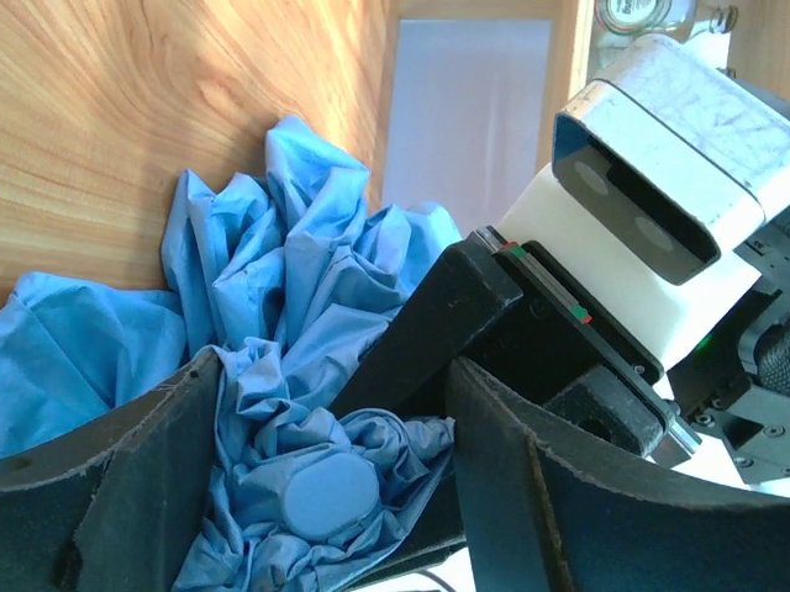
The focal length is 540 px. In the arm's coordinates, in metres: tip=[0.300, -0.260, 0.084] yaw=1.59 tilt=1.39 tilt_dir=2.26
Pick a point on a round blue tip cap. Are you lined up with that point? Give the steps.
Round blue tip cap: at (330, 498)
Going straight down, the gripper lands at: (333, 363)
Offset right in the image ≈ -0.037 m
Offset up in the image ≈ -0.018 m
Image right, in the arm's axes = (cos(yaw), sin(yaw)) = (cos(1.59), sin(1.59)) = (-0.019, 1.000)
Image up, in the arm's axes = (-sin(yaw), cos(yaw)) = (-1.000, -0.019)
Move = offset right × image right + offset up × image up = -0.037 × (-0.019, 1.000) + (-0.018) × (-1.000, -0.019) = (0.019, -0.037) m
New position = tip + move = (0.300, -0.260) + (0.019, -0.037) = (0.319, -0.297) m
Length of the move = √(0.019² + (-0.037)²) = 0.042 m
Lined up (within 0.02 m)? 0.042 ≥ 0.02, so no
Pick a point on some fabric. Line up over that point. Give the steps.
Fabric: at (294, 271)
Going straight down, the gripper lands at: (333, 363)
Offset right in the image ≈ 0.053 m (measured parallel to the ground, though from here the point appears left of the landing spot)
Offset up in the image ≈ 0.015 m
Image right, in the arm's axes = (cos(yaw), sin(yaw)) = (cos(1.59), sin(1.59)) = (-0.019, 1.000)
Image up, in the arm's axes = (-sin(yaw), cos(yaw)) = (-1.000, -0.019)
Move = offset right × image right + offset up × image up = 0.053 × (-0.019, 1.000) + 0.015 × (-1.000, -0.019) = (-0.016, 0.053) m
New position = tip + move = (0.300, -0.260) + (-0.016, 0.053) = (0.284, -0.207) m
Length of the move = √((-0.016)² + 0.053²) = 0.055 m
Lined up before moving (within 0.02 m)? 0.055 ≥ 0.02, so no
